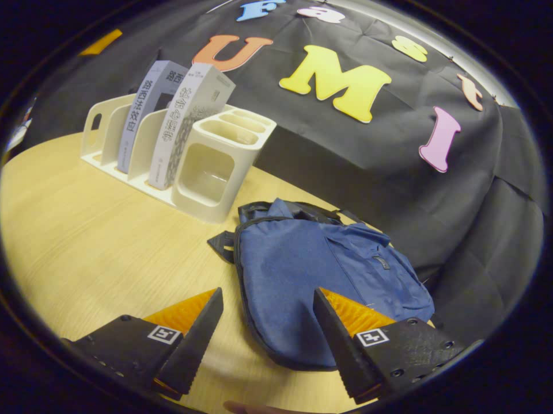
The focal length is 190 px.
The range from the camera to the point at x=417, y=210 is 24 inches.
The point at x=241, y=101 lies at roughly 24 inches from the camera.
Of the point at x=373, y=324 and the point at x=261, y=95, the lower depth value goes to the point at x=373, y=324.
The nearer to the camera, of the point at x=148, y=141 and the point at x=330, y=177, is the point at x=148, y=141.
